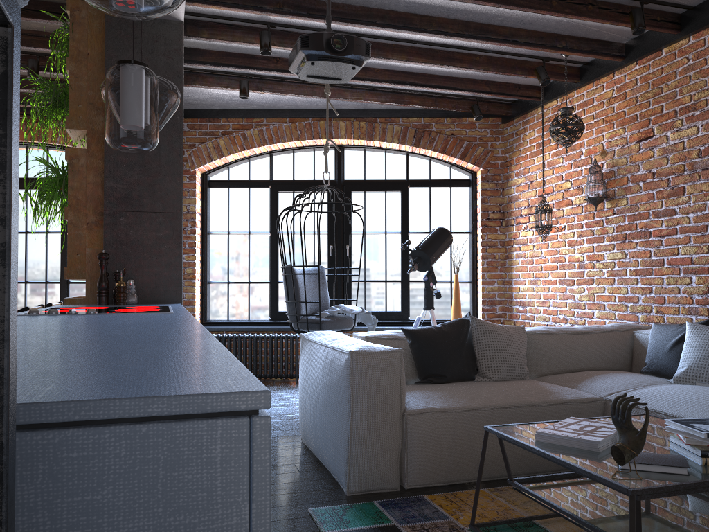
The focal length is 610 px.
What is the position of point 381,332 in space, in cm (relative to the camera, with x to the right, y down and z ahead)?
(16, 38, 367)

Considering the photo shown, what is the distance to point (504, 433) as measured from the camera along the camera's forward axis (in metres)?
2.20

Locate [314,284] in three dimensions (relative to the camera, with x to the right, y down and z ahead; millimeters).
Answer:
(-321, 116, 4953)

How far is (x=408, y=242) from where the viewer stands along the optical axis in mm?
5341

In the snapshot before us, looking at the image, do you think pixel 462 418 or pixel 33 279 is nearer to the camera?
pixel 462 418

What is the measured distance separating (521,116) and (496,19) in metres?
1.90

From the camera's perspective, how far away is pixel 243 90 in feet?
16.9

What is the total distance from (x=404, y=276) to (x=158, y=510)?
19.6 feet

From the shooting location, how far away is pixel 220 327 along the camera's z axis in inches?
245

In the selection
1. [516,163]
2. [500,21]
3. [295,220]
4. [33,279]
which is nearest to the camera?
[500,21]

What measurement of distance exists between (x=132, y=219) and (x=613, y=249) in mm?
3484

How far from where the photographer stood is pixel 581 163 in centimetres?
508

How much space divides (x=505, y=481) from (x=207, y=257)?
4.34 m

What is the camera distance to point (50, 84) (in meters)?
3.46

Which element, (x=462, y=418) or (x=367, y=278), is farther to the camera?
(x=367, y=278)

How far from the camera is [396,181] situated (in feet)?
21.4

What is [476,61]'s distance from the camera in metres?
4.75

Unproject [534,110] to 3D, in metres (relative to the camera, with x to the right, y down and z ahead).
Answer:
(1.68, -1.49, 5.72)

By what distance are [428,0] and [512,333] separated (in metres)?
2.13

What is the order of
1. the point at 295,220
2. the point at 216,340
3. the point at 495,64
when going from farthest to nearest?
1. the point at 295,220
2. the point at 495,64
3. the point at 216,340

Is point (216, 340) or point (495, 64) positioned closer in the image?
point (216, 340)

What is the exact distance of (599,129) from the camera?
4.87 metres

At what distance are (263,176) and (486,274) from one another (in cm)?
3904
